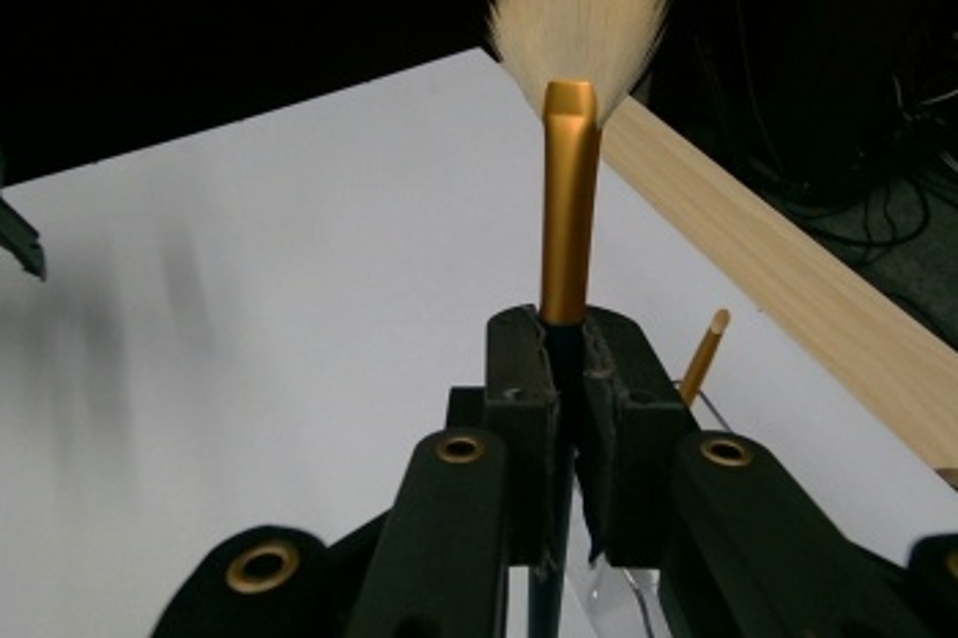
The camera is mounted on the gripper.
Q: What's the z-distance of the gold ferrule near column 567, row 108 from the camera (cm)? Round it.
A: 8 cm
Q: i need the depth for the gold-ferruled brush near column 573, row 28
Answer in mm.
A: 83 mm
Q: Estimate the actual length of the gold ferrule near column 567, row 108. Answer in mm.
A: 36 mm
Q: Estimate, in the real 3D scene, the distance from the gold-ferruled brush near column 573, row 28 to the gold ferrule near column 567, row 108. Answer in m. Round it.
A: 0.01 m
